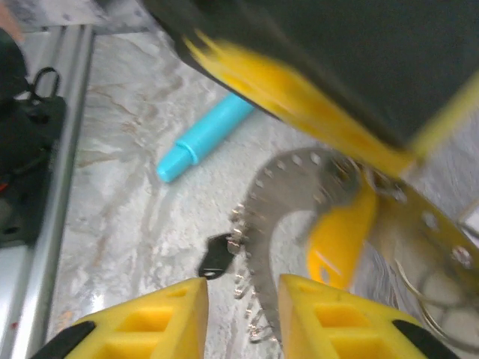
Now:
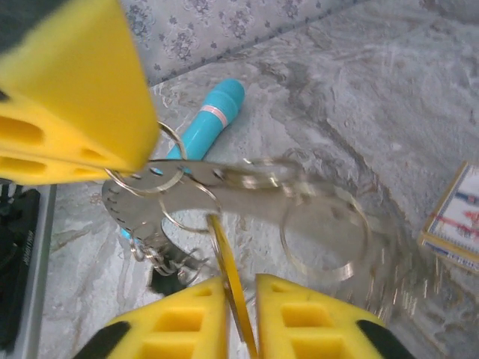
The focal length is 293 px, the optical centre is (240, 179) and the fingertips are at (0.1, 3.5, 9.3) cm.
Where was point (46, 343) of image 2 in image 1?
[69, 250]
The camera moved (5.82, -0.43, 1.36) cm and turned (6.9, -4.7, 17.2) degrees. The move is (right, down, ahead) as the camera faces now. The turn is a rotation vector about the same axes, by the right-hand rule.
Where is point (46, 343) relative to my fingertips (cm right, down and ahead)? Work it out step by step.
In image 1: (69, 250)
Lens distortion: small
With the camera's turn undone = (69, 250) rotated by (-6.9, 4.7, -17.2) degrees = (126, 329)
Parallax in x = 126 - 46 = 80 px
Pixels from centre = 126 - 240 = -114 px
Depth = (focal length × move right - pixels from centre × move ahead) / parallax = (293 × 5.82 - (-114) × 1.36) / 80 = (1705.26 - (-155.04)) / 80 = 1860.3 / 80 = 23.3 cm
Right of the camera ≈ -15.6 cm
Down from the camera ≈ 13.2 cm
From the fingertips = (right, down, depth) - fingertips = (-15.6, 13.2, 23.3) - (0.1, 3.5, 9.3) = (-15.7, 9.7, 14.0) cm
Would closing now pinch that exact spot? no
